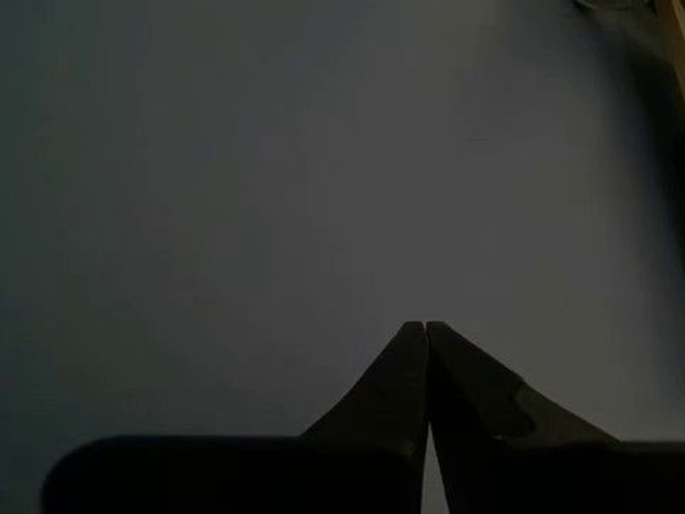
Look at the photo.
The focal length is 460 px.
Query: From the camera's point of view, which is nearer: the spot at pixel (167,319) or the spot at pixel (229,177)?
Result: spot at pixel (167,319)
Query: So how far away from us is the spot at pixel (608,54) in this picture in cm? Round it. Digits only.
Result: 35
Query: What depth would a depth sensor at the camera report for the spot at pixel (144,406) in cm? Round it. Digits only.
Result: 12
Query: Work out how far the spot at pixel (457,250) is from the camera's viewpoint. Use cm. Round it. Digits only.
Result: 19
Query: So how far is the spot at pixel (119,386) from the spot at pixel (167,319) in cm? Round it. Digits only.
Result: 2
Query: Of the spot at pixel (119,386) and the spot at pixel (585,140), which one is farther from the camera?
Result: spot at pixel (585,140)
